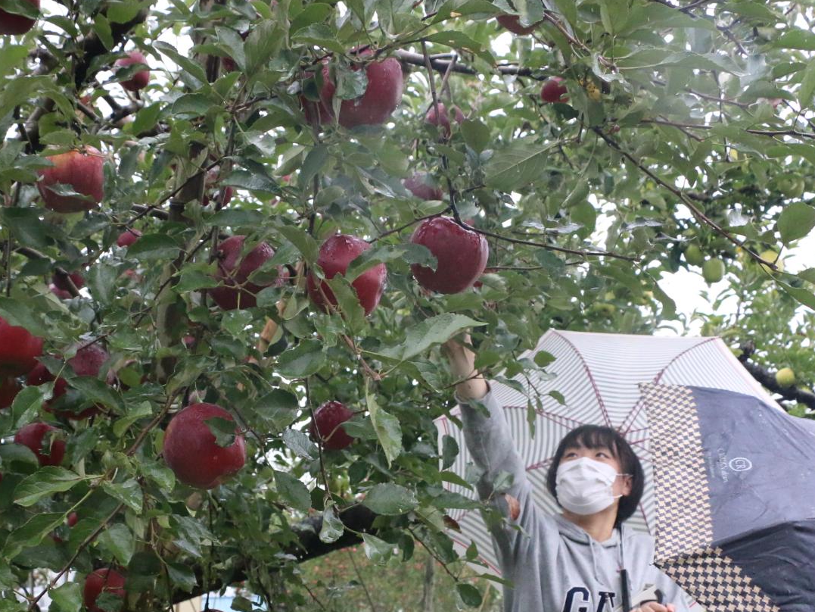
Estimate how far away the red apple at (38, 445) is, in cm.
172.6
